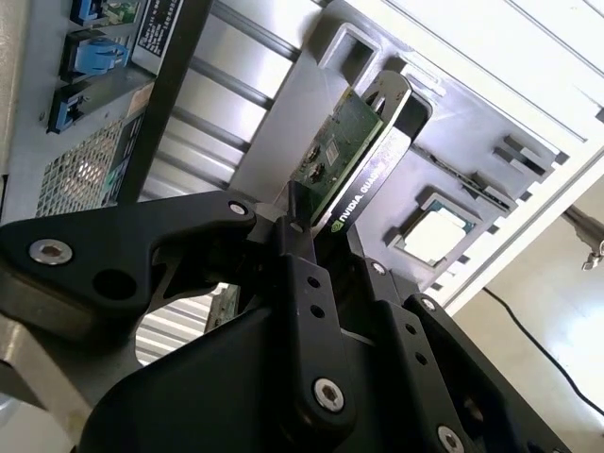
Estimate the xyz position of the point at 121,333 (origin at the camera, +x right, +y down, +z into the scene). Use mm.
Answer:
(-32, 19, 65)

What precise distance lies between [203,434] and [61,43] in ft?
0.416

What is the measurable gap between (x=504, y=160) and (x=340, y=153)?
0.225 m

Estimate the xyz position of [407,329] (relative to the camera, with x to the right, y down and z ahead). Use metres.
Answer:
(0.026, 0.026, 0.092)

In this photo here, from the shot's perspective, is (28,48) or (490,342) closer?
(28,48)

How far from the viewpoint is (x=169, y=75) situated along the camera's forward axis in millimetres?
250

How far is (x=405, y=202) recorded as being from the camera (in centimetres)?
31.7

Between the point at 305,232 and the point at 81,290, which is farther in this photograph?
the point at 305,232

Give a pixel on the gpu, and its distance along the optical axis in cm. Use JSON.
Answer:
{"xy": [340, 144], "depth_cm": 13.5}

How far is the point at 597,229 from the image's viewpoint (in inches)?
18.26

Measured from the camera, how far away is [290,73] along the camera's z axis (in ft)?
0.878

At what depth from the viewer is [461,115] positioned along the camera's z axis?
280 millimetres

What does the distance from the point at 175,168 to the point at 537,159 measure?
28.0 centimetres

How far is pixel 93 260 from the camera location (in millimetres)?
67

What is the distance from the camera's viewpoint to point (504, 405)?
0.082 meters

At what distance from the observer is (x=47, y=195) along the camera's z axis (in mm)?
165

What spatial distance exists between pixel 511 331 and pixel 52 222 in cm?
193.7

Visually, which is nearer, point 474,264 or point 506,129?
point 506,129
